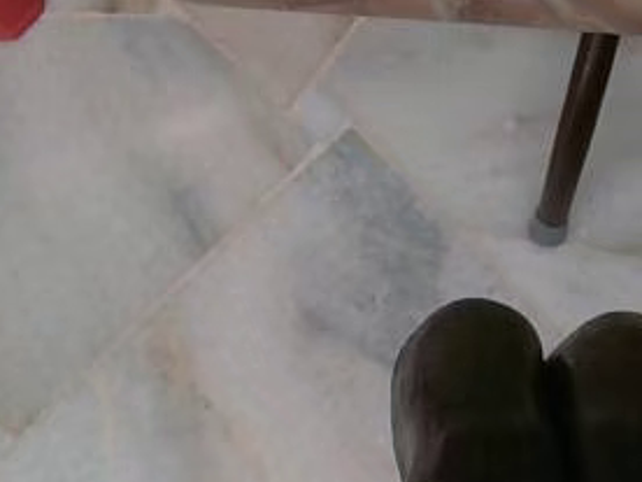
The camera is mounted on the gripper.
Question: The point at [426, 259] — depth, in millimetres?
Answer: The z-distance from the camera to the point at [426, 259] is 656 millimetres.

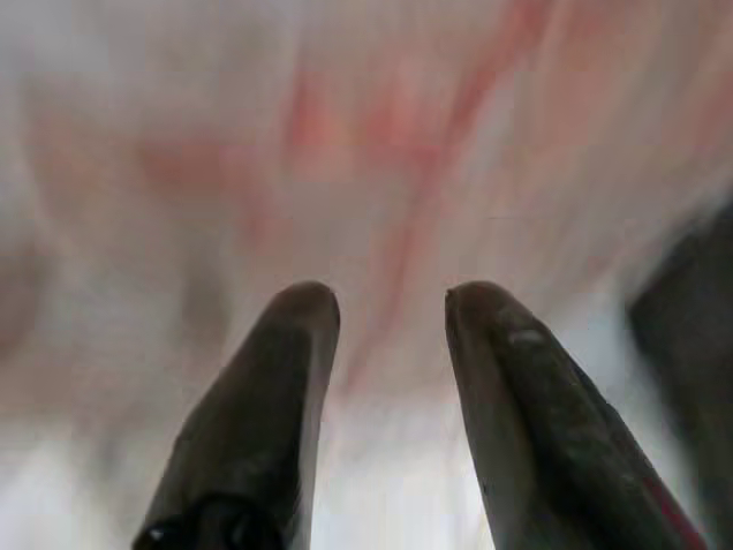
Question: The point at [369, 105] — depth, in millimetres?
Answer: The z-distance from the camera to the point at [369, 105] is 152 millimetres.

